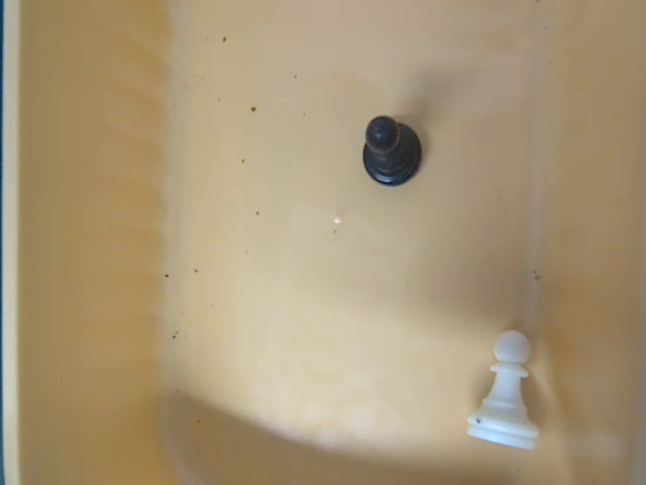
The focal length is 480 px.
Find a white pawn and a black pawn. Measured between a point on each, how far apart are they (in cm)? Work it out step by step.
White pawn: at (505, 393), depth: about 15.2 cm
Black pawn: at (392, 150), depth: about 15.2 cm
Difference in the image plane: about 7.9 cm
Depth difference = 15.2 - 15.2 = 0.0 cm
Straight-line distance = sqrt(difference in the image plane^2 + depth difference^2) = sqrt(7.9^2 + 0.0^2) = 7.9 cm
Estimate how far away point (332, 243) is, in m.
0.18
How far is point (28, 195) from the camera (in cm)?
13.8
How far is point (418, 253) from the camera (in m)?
0.17
